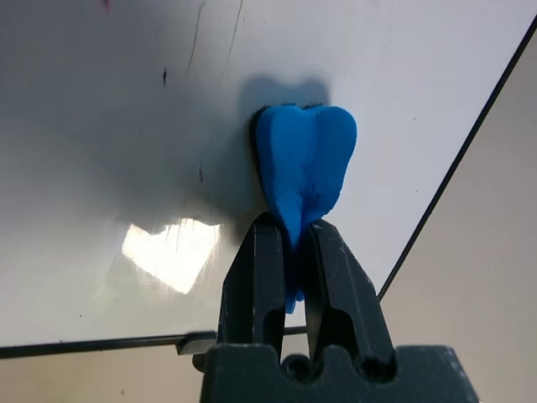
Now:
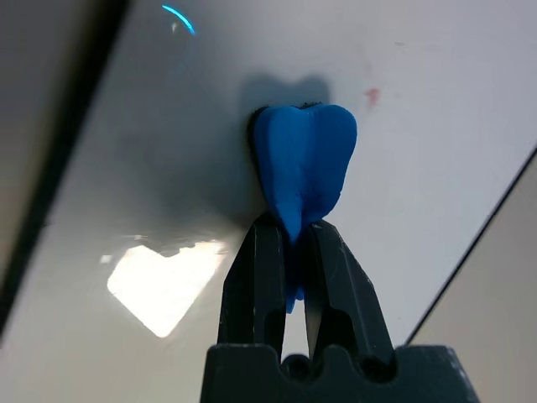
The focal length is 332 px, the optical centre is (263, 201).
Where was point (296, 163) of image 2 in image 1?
moved
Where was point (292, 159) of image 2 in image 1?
moved
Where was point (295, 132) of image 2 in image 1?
moved
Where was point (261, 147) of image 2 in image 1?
on the gripper
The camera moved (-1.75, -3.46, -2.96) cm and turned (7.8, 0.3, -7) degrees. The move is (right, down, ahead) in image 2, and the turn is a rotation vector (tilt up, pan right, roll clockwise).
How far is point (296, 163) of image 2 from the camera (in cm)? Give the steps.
Match in image 1: it moved, so can't triangulate
Depth ~ 10.7 cm
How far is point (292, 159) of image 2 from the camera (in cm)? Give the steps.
Match in image 1: it moved, so can't triangulate
Depth ~ 10.6 cm
